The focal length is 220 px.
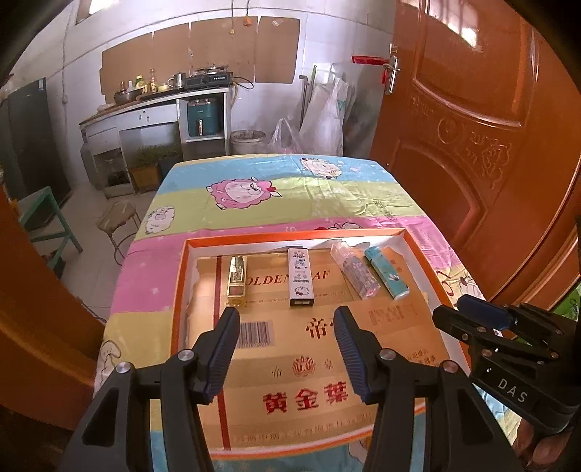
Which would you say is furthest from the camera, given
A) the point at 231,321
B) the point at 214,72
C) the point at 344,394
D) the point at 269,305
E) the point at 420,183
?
the point at 214,72

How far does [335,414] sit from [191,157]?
68.58 inches

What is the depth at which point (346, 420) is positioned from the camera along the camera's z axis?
153 mm

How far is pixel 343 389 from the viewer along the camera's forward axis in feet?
0.572

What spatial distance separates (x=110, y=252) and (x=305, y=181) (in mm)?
1349

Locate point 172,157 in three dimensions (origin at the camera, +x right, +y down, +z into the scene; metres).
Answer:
(-0.896, -0.748, 1.438)

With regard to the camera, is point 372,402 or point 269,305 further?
point 269,305

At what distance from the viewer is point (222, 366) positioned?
8.3cm

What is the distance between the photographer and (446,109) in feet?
1.501

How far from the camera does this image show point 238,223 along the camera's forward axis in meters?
0.322

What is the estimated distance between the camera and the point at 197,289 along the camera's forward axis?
9.25 inches

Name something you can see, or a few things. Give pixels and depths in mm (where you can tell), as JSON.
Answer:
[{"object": "orange-rimmed shallow box", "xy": [180, 286], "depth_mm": 208}, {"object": "striped cartoon-sheep cloth", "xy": [275, 189], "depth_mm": 393}, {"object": "kitchen counter", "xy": [152, 105], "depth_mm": 1037}, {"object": "brown wooden door", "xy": [472, 145]}, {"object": "stool", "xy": [118, 217], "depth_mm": 887}]

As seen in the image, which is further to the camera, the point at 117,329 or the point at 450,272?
the point at 450,272

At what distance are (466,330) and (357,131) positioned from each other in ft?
5.076

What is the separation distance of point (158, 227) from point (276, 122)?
1780 mm

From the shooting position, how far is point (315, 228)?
325 millimetres

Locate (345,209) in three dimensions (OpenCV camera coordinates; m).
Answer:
(0.097, -0.075, 0.368)

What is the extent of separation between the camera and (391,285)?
246 millimetres
